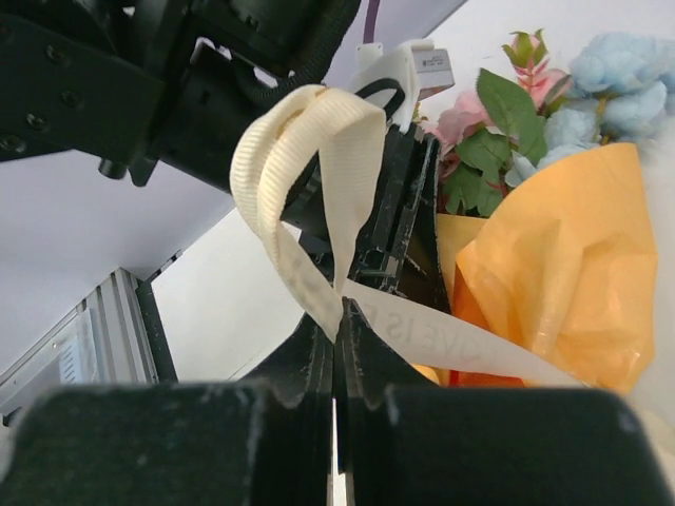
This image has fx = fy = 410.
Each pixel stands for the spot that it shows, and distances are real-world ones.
As the crow flies, point 231,228 to point 321,328 is 43.7 cm.
The distance of point 60,372 from point 1,338 is about 11.7 cm.
The image puts point 1,338 at a depth of 57.8 cm.
The estimated distance from point 228,423 to point 120,90 is 14.8 cm.
The distance from the camera to point 120,90 comes out to 14.2 cm.
From the lens, point 231,228 is about 52.2 cm away.
The camera is separated from point 60,372 by 54.5 cm.
Along the camera's viewing axis, point 293,209 is 20.7 cm out.
